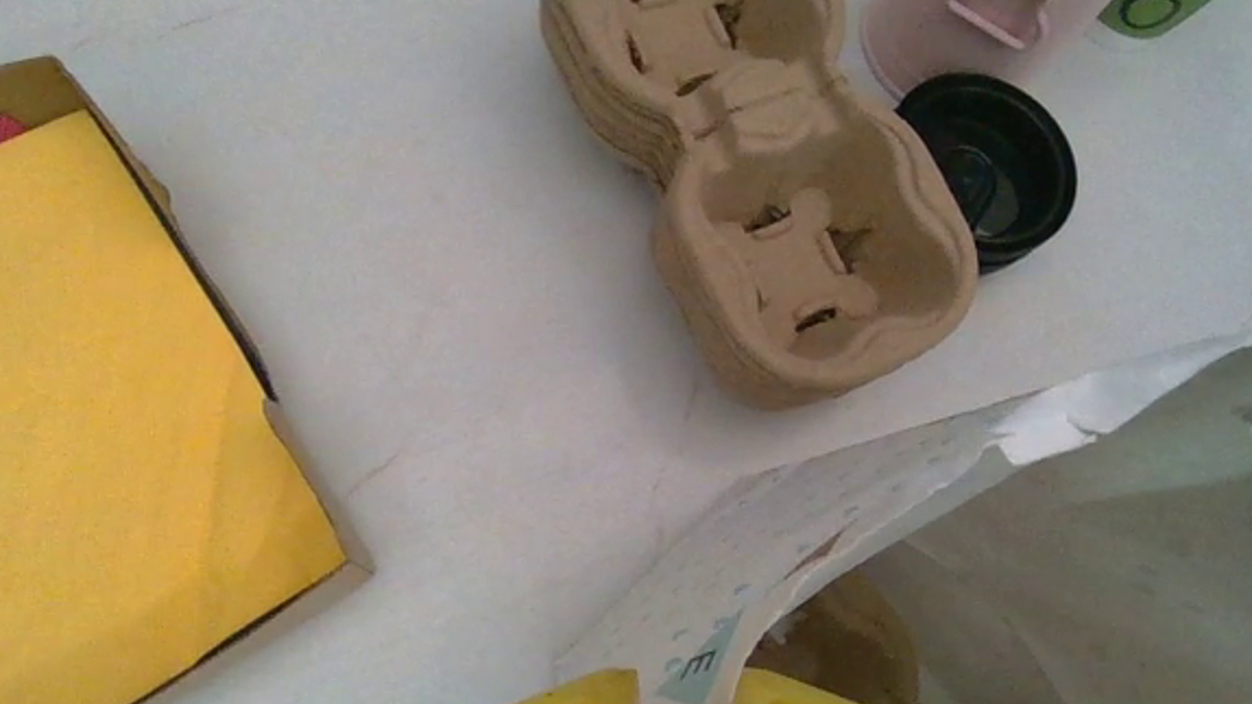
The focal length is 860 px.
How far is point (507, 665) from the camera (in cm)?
32.5
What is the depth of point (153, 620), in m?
0.287
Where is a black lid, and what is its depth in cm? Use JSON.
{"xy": [1002, 155], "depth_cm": 40.1}
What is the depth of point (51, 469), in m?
0.293
